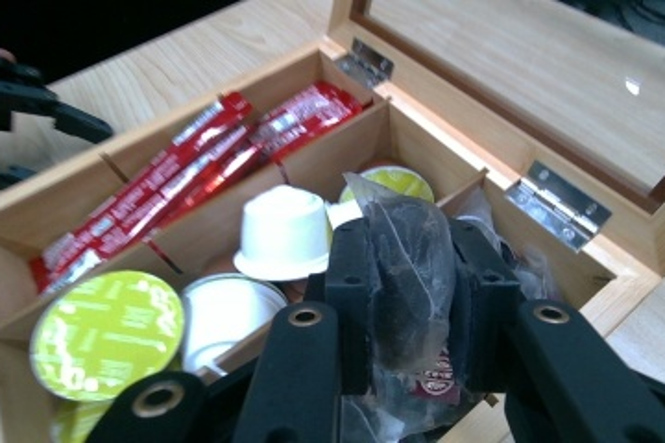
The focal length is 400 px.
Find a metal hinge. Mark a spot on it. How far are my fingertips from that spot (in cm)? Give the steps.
Where the fingertips would meet: at (400, 244), depth ≈ 11.2 cm
Metal hinge: at (564, 209), depth ≈ 16.8 cm
Forward = object depth − fingertip depth = 16.8 − 11.2 = 5.6 cm
Right of the fingertips ≈ 7.3 cm
Down from the fingertips ≈ -1.2 cm
Distance = √(forward² + right² + down²) = √(5.6² + 7.3² + (-1.2)²) = 9.3 cm
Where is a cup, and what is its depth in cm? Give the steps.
Position in the image: (287, 229)
Opposite edges: (279, 281), (289, 188)
Size in the image = √((289 − 279)² + (281 − 188)²) = 94 px
Physical size ≈ 4.3 cm
Depth = focal length × physical size / size in the image = 400 × 4.3 / 94 = 18.3 cm
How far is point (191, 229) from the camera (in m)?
0.189
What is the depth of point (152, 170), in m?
0.219
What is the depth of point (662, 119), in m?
0.293
